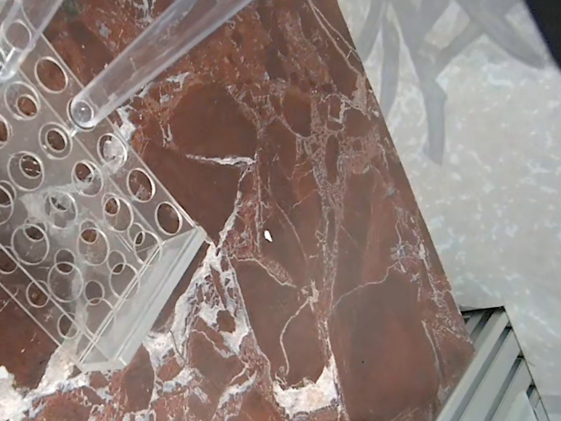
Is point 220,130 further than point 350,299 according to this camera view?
No

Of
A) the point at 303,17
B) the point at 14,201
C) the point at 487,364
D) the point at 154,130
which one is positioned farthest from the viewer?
the point at 487,364

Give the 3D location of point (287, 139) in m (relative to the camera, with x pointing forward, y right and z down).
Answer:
(0.361, 0.001, -0.045)

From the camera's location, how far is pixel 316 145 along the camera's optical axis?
15.21 inches

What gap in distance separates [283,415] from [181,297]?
0.093 meters

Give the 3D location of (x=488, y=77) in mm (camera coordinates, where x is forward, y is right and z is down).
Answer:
(508, 165, -104)

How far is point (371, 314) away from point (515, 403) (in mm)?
222

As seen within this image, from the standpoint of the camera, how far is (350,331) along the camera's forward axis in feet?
1.180

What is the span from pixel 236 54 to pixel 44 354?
0.228 meters

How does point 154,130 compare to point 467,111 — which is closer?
point 154,130

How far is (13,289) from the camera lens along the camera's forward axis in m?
0.181

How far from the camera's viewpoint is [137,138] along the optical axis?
0.839ft

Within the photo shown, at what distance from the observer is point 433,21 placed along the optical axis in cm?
51.5

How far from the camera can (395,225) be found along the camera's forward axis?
44.4cm

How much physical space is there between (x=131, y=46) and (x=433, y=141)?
358mm

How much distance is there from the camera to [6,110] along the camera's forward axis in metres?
0.195

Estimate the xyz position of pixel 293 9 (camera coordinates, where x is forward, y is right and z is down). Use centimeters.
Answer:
(40.9, 0.4, -14.3)

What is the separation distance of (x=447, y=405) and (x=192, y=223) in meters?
0.276

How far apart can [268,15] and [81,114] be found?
19.5 cm

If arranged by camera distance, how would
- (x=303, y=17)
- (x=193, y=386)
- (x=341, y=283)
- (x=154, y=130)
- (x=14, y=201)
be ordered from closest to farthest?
(x=14, y=201) → (x=193, y=386) → (x=154, y=130) → (x=341, y=283) → (x=303, y=17)

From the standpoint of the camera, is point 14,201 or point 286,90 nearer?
point 14,201

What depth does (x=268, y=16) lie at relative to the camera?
0.381 metres

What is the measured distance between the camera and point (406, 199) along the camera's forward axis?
0.469 meters
